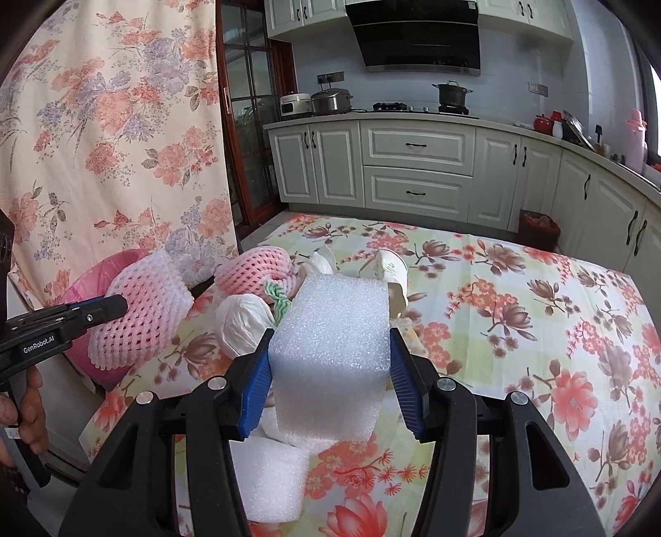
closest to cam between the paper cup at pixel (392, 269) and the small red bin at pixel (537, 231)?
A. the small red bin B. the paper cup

B

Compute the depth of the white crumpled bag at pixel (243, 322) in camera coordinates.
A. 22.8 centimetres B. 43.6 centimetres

A

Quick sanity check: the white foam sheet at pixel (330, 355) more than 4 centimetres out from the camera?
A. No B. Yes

B

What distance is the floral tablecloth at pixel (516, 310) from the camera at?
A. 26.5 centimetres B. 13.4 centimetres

A

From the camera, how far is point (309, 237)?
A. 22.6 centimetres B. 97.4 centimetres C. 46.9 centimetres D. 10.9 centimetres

C

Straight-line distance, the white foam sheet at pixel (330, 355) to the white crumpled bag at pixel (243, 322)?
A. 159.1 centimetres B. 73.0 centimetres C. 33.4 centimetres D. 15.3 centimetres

D

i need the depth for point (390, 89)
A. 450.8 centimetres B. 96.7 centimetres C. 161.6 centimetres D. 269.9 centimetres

C

